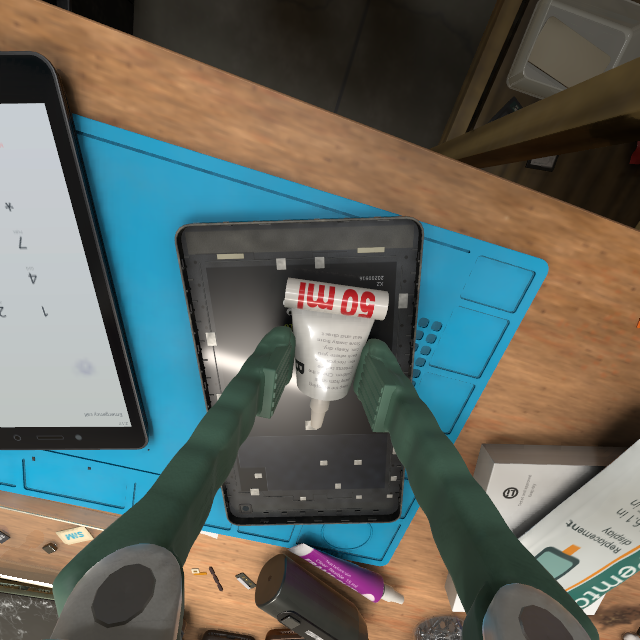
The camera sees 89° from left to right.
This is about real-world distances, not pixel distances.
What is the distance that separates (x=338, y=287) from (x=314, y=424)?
7.7 centimetres

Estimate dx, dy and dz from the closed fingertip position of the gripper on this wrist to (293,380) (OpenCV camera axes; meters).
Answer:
(-0.019, 0.014, 0.021)

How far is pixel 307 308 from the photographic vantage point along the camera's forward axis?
0.159 meters

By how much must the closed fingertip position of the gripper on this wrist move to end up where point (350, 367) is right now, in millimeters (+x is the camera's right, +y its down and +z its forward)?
(13, 2, -11)

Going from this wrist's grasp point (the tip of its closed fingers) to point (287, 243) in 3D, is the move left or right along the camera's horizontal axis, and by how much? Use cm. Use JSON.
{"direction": "left", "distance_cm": 2.0}

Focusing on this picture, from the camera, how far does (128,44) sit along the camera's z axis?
0.141 metres

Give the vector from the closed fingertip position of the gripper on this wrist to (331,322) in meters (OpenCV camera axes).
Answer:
(0.003, -0.021, -0.013)

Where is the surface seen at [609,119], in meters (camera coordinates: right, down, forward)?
(0.231, -0.160, 0.258)

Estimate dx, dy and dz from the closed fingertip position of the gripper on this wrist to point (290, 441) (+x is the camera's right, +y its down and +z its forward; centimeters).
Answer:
(-2.2, 5.8, 3.7)

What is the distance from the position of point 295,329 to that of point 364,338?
0.117ft

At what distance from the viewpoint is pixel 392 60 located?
0.756 metres

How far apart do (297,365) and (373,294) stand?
53 mm

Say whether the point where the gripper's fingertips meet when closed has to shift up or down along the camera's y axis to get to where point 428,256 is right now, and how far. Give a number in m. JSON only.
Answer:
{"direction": "up", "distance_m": 0.056}

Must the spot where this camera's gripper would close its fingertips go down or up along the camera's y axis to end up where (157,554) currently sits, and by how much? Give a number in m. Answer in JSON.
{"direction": "down", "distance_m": 0.023}

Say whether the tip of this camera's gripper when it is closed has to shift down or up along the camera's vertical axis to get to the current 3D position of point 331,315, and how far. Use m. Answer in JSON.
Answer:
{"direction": "up", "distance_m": 0.025}

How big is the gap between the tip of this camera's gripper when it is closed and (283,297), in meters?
0.042

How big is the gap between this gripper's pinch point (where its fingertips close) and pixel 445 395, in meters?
0.084

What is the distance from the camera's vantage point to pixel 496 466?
20.2 centimetres

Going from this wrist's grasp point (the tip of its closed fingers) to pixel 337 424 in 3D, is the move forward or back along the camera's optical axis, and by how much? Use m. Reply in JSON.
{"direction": "forward", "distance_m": 0.033}

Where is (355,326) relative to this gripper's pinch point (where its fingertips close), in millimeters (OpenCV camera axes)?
(15, -19, -11)
